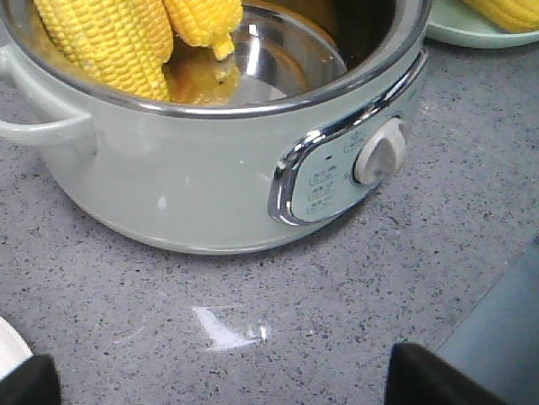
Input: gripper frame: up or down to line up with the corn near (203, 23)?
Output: up
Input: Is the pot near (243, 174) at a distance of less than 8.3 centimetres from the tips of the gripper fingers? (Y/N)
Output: N
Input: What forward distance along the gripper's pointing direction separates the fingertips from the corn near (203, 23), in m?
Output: 0.276 metres
